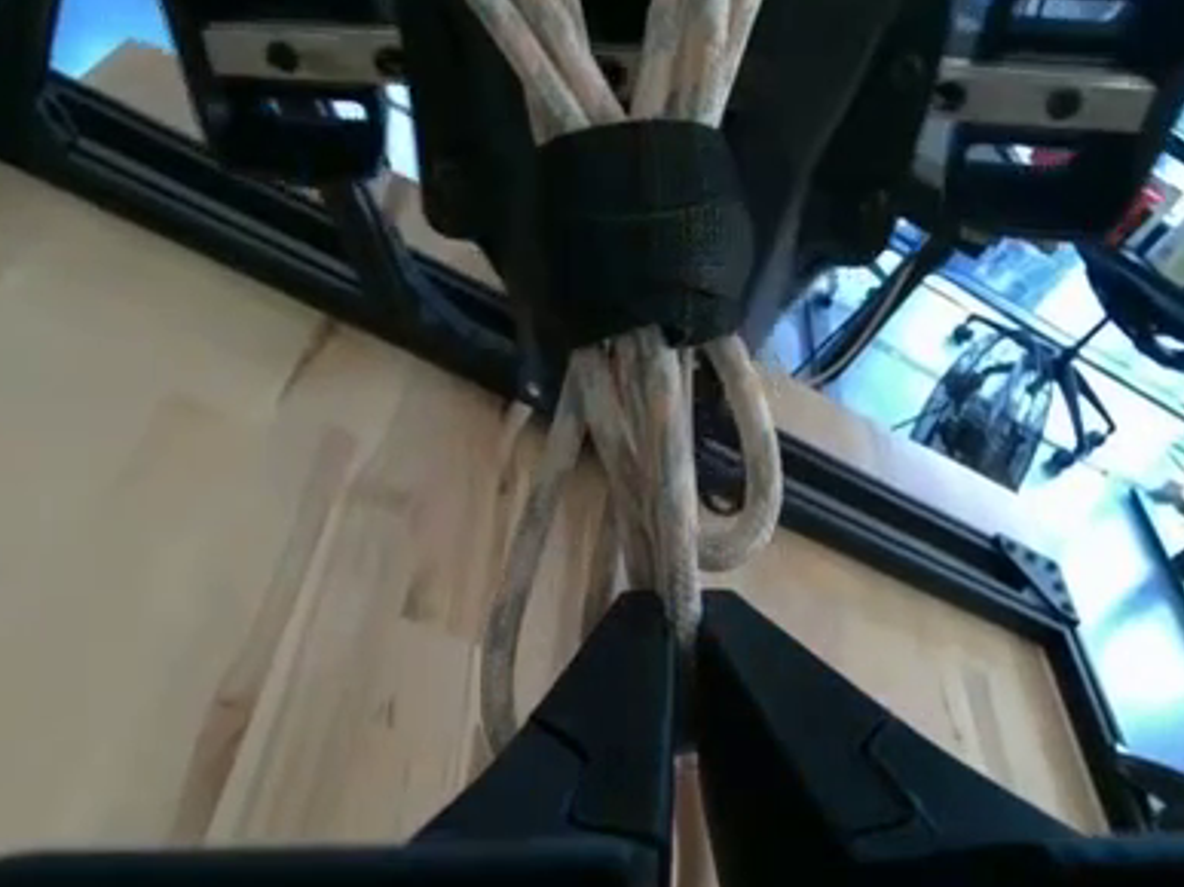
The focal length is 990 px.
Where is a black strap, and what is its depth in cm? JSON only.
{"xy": [625, 215], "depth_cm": 9.9}
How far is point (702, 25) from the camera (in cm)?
9.9
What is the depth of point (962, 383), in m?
3.105
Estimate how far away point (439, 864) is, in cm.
3.5
